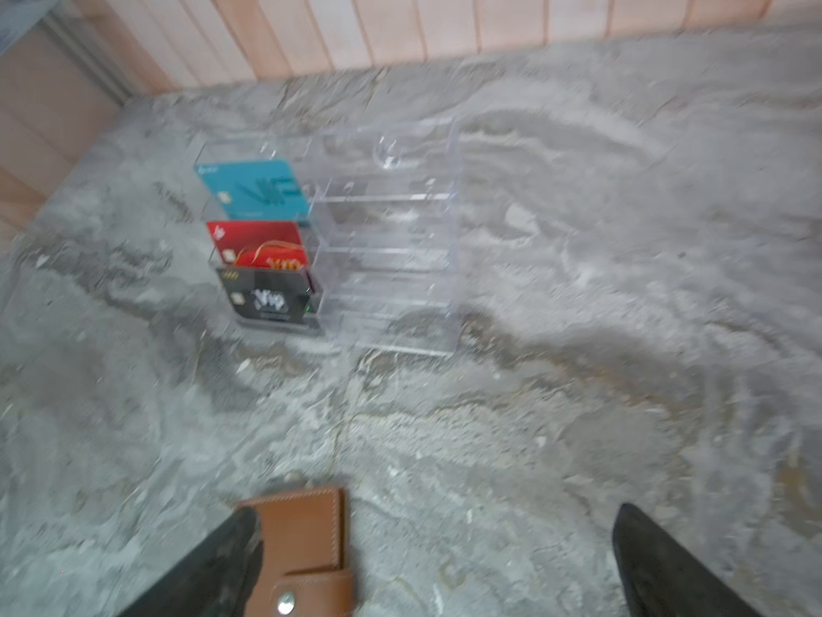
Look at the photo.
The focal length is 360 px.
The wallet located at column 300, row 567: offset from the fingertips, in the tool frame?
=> Left: 7.5 centimeters; down: 12.4 centimeters; forward: 6.4 centimeters.
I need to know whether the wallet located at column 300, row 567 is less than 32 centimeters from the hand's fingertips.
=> Yes.
